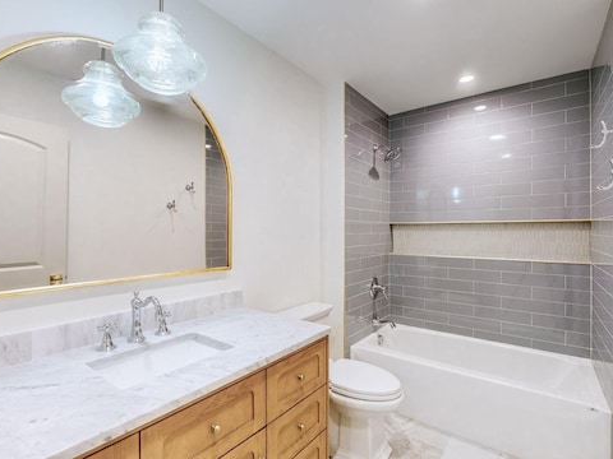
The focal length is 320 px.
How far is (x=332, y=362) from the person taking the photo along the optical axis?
221 cm

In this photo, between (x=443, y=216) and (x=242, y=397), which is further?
(x=443, y=216)

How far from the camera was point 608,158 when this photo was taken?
5.87 feet

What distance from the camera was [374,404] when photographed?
1770 millimetres

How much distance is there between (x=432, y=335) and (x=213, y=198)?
2.29 meters

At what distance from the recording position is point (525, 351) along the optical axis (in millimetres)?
2509

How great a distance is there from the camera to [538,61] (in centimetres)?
223

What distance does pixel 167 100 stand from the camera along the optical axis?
153 cm

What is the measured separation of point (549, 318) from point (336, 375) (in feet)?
5.88

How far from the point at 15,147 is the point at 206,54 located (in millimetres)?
992

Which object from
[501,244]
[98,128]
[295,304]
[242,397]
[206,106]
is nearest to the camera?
[242,397]

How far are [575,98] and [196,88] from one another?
8.88ft

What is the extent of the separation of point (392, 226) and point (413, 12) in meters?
1.91

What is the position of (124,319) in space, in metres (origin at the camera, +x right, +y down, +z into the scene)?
(-0.75, 0.37, 1.32)

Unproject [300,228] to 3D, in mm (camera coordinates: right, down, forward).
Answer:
(-41, -4, 2342)

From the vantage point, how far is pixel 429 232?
3.00m

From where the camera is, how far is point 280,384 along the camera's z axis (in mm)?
1198

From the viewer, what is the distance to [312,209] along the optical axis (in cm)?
247

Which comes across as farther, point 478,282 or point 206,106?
point 478,282

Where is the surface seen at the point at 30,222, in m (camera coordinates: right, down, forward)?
(-0.97, -0.02, 1.12)

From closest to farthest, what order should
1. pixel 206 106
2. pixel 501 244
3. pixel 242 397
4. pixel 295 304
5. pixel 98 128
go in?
pixel 242 397
pixel 98 128
pixel 206 106
pixel 295 304
pixel 501 244

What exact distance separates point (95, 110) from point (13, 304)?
2.56 feet
